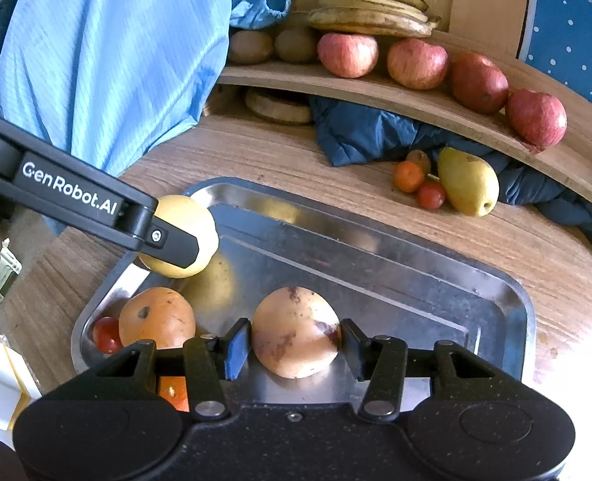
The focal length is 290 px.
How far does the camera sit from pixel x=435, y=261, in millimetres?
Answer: ~193 millimeters
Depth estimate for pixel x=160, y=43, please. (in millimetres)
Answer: ~253 millimeters
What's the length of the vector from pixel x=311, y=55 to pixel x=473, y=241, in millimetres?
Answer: ~274 millimeters
